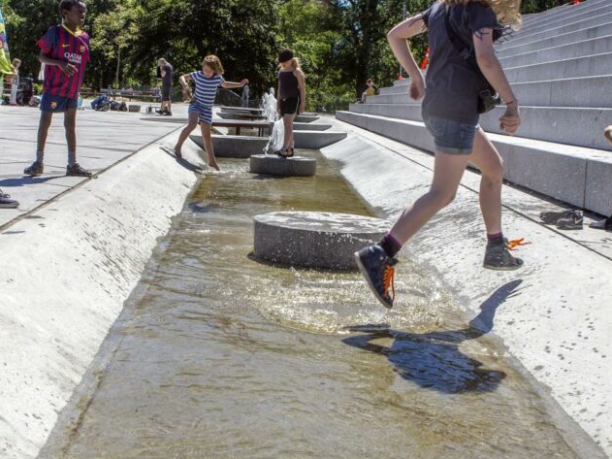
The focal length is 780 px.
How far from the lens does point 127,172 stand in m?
7.91

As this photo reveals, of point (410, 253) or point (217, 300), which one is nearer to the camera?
point (217, 300)

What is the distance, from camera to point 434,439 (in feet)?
9.69

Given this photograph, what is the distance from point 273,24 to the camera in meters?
52.1

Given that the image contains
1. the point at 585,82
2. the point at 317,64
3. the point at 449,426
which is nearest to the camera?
the point at 449,426

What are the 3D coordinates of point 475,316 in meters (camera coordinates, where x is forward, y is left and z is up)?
(4.62, -0.97, -0.50)

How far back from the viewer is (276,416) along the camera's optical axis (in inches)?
118

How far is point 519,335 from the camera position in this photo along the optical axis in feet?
13.6

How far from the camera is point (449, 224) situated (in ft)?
21.2

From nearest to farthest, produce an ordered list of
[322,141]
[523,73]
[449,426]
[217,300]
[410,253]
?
[449,426] → [217,300] → [410,253] → [523,73] → [322,141]

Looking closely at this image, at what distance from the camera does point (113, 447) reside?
2.67 meters

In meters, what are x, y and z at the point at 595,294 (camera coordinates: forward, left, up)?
(3.98, -1.42, -0.31)

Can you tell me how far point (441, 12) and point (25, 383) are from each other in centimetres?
283

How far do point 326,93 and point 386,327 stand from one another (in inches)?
2912

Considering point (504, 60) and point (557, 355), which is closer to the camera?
point (557, 355)

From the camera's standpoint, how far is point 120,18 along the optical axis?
170 ft

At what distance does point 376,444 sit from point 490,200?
7.31 ft

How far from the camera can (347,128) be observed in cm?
2251

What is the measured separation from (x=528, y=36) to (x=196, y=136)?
10.9m

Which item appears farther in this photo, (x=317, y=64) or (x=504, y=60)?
(x=317, y=64)

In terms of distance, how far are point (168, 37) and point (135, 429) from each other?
50.0 metres

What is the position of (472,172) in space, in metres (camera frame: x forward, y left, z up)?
(8.56, -1.80, 0.63)

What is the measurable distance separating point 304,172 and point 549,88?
368cm
